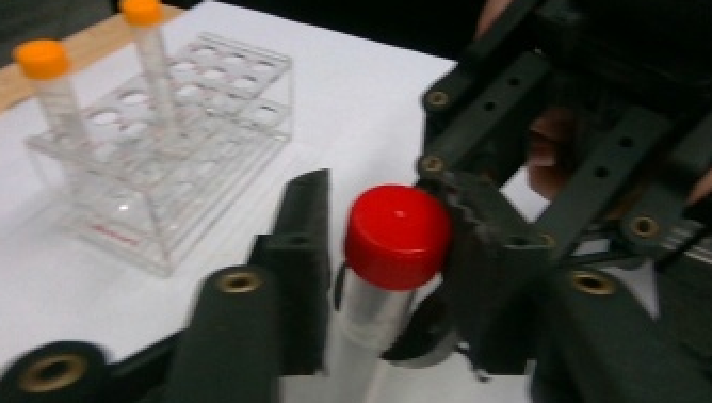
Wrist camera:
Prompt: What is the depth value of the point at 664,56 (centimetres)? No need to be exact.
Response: It's 12 centimetres away.

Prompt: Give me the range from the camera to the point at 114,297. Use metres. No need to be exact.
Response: 0.26 metres from the camera.

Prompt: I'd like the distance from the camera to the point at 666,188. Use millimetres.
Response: 112 millimetres, roughly.

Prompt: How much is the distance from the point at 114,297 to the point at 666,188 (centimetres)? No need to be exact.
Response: I'd say 26 centimetres.

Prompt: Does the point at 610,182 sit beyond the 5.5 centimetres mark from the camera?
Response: Yes.

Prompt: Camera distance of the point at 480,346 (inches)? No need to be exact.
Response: Around 3 inches.

